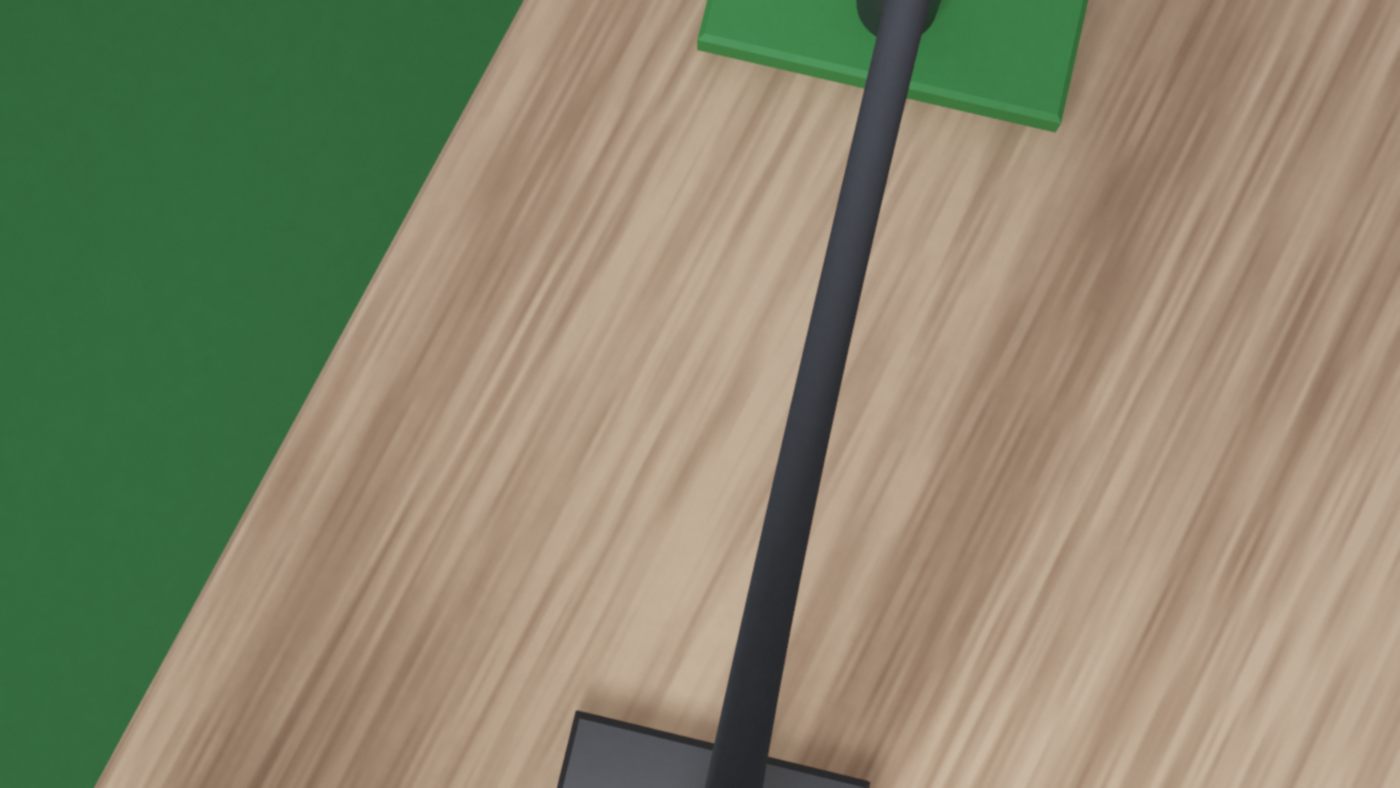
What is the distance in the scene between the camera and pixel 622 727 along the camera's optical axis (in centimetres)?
63.1

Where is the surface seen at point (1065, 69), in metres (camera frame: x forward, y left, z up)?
(0.660, -0.118, 0.105)

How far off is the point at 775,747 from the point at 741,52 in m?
0.224

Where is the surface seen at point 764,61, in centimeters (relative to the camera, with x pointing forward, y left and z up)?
(66.9, -2.1, 10.9)

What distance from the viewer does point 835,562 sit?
65.2 centimetres

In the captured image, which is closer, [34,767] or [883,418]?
[883,418]

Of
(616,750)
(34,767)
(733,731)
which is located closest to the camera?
(733,731)

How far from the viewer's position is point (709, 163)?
0.671 m

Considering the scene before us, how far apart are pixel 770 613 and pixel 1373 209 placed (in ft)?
1.121

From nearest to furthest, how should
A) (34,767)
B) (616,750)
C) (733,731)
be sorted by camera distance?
(733,731) < (616,750) < (34,767)

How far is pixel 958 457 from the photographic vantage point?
657 millimetres

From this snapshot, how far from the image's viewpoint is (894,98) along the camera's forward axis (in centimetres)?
49.1

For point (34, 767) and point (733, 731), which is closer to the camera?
point (733, 731)

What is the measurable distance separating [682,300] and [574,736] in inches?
5.68

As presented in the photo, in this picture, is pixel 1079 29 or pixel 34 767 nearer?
pixel 1079 29

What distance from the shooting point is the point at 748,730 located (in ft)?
1.249

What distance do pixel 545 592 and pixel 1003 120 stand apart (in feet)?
0.704

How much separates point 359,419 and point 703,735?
15.0cm

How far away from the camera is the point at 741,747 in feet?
1.229

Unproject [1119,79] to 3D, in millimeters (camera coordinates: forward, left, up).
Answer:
(675, -139, 104)

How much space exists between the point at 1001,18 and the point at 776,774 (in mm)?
252

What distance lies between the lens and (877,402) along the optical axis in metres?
0.660

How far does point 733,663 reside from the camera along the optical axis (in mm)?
406
